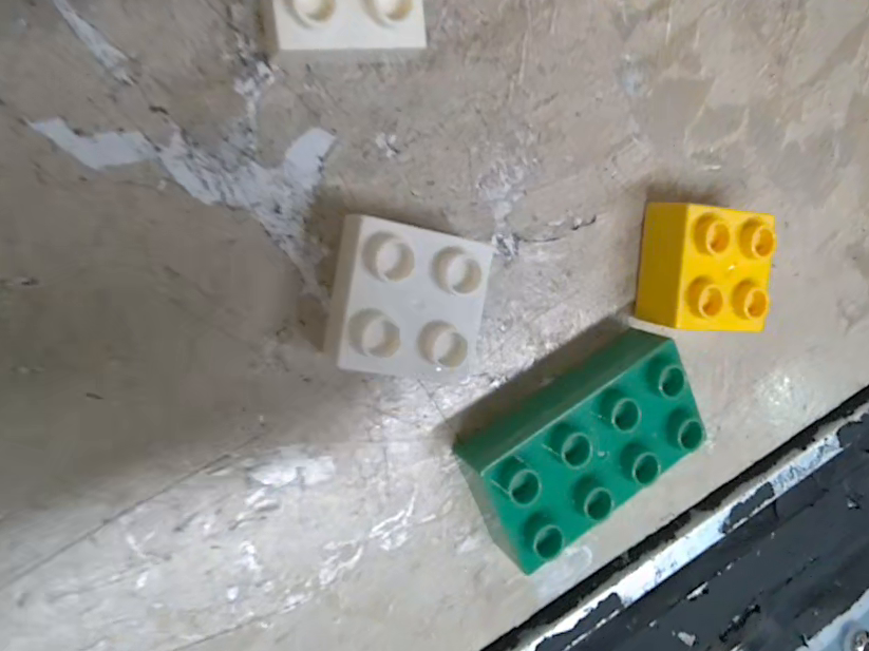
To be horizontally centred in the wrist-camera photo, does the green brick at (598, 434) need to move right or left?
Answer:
Left
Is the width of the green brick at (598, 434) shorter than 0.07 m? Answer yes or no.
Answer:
Yes
